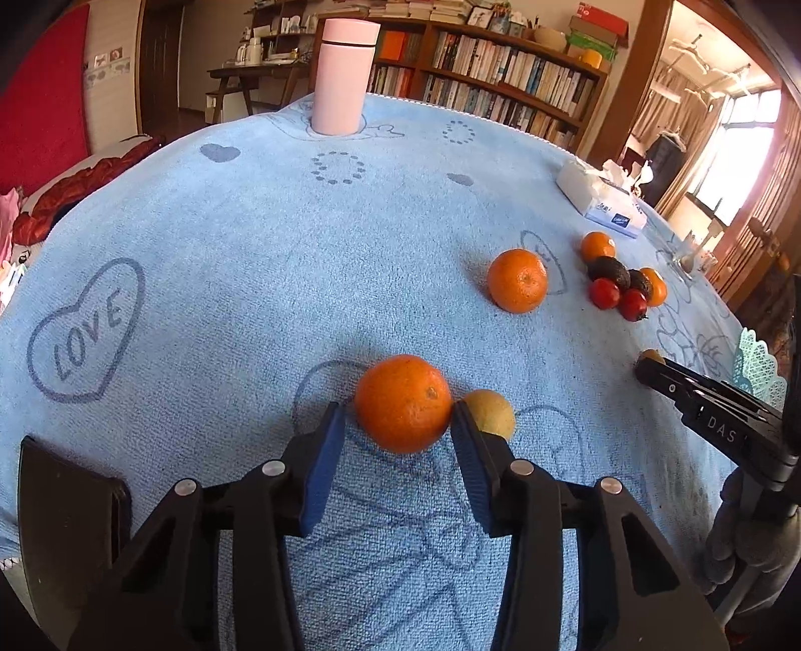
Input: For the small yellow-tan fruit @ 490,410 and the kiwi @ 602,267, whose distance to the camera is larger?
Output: The kiwi.
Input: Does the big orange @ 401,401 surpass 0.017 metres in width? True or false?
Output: True.
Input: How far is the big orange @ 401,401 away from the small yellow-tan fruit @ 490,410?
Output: Roughly 0.042 metres.
